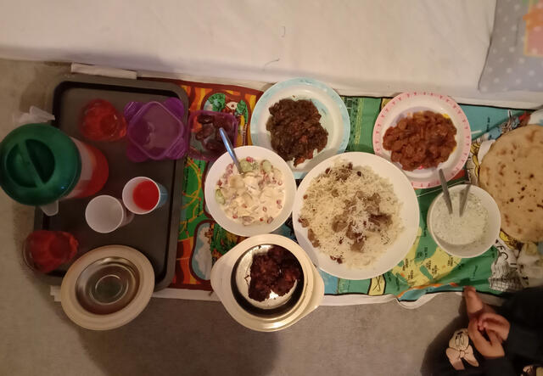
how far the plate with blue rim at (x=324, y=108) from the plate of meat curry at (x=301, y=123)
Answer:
8 centimetres
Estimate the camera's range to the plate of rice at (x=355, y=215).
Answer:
79 centimetres
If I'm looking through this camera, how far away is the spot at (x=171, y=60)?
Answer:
81 centimetres
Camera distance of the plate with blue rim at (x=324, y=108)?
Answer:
82 centimetres
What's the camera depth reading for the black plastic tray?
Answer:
78 centimetres
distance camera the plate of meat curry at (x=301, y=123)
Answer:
78 centimetres
